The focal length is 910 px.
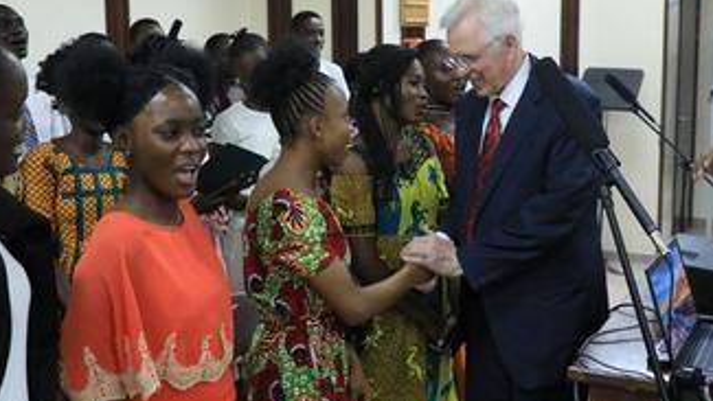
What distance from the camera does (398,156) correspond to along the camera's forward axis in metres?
2.50

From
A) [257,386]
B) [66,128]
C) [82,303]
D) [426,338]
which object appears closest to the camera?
[82,303]

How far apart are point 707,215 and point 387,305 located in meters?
7.17

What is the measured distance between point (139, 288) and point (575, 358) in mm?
1180

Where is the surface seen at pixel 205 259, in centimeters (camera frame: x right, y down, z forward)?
(-26, 10, 158)

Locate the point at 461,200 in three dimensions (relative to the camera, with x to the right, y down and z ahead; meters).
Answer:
(0.28, 0.00, 2.42)

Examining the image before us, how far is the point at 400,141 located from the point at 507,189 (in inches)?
17.5

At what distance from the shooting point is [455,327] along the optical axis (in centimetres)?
245

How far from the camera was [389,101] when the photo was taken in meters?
2.59

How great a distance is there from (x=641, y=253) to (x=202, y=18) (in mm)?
4251

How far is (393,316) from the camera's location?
2.38 meters

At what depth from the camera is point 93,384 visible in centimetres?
141

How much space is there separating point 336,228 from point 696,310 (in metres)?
1.04

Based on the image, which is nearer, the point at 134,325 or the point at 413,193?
the point at 134,325

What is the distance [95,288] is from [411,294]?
1.09 meters

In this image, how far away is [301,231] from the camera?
6.12 feet

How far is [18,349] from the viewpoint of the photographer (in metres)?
1.19

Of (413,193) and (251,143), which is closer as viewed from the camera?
(413,193)

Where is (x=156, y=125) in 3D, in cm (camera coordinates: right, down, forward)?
(-33, -13, 153)

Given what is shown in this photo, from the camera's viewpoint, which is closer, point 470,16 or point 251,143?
point 470,16

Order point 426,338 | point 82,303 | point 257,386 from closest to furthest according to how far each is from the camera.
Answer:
point 82,303 < point 257,386 < point 426,338

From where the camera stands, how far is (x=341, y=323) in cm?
204

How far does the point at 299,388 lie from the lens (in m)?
1.96
